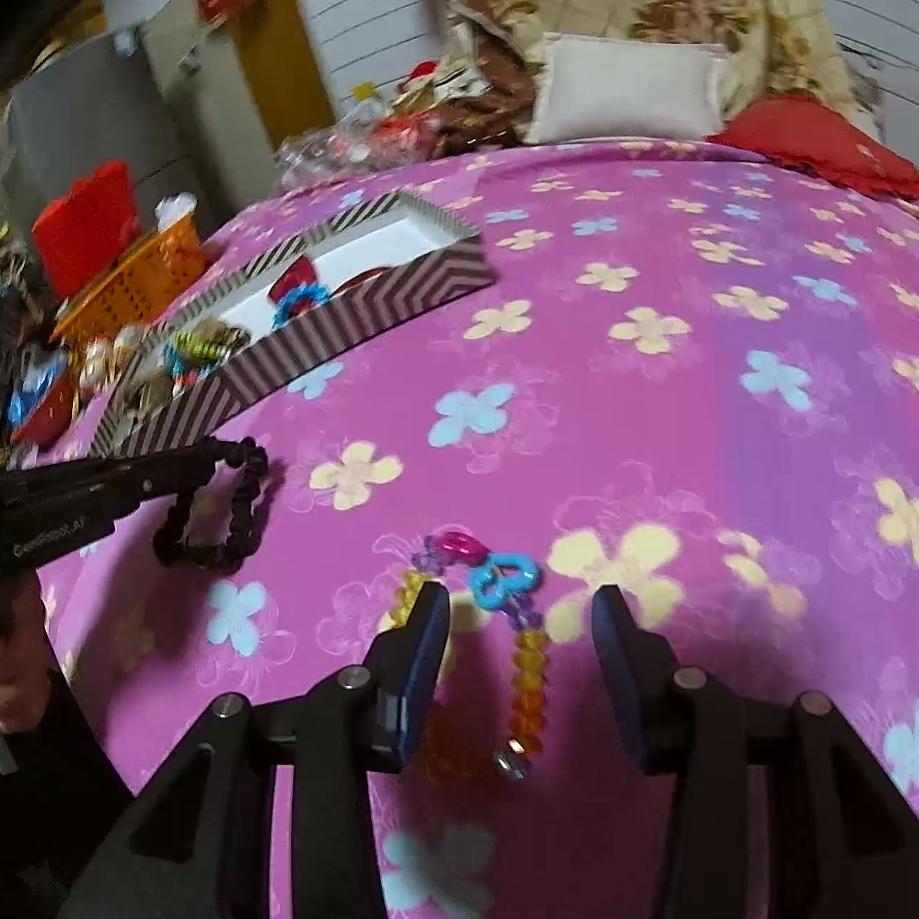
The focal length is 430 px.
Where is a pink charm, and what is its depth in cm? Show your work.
Location: (462, 547)
Edge pixels: (440, 534), (484, 560)
Apparent size = √((484 − 440)² + (560 − 534)²) = 51 px
True size ≈ 1.8 cm
Distance from the camera = focal length × true size / apparent size = 430 × 1.8 / 51 = 15.2 cm
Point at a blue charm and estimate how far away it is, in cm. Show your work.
Location: (505, 572)
Edge pixels: (473, 595), (531, 558)
Apparent size = √((531 − 473)² + (595 − 558)²) = 69 px
True size ≈ 2.3 cm
Distance from the camera = focal length × true size / apparent size = 430 × 2.3 / 69 = 14.3 cm
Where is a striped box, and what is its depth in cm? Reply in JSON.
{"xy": [454, 269], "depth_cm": 24.1}
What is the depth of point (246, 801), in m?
0.046
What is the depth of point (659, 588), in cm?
13.1
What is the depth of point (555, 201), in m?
0.356
